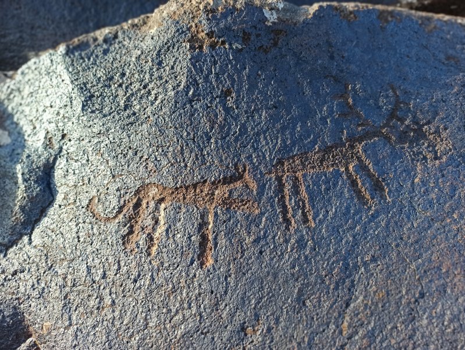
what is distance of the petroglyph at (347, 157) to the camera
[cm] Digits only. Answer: 67.5
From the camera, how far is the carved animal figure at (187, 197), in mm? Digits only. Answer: 662
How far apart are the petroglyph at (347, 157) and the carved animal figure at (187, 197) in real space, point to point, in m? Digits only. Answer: 0.170
